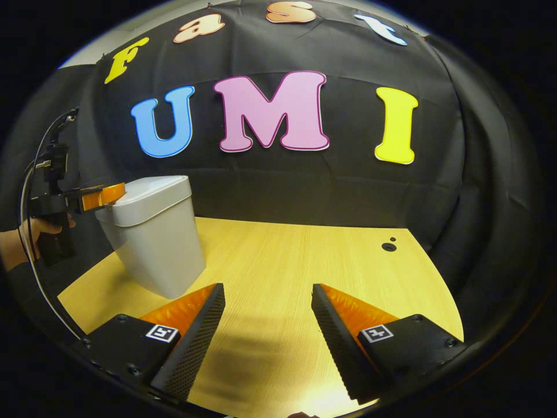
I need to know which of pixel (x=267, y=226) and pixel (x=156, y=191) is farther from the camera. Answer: Pixel (x=267, y=226).
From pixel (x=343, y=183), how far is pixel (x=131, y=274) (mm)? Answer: Around 821 millimeters.
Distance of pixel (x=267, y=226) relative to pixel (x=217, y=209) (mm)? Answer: Around 246 millimeters.
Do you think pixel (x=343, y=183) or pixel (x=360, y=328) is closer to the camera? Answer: Pixel (x=360, y=328).
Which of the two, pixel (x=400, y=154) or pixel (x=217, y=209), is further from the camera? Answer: Pixel (x=217, y=209).
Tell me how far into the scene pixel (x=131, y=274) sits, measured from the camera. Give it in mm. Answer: Around 389 millimeters.
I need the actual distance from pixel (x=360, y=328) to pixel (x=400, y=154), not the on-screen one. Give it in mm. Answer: Around 760 millimeters.
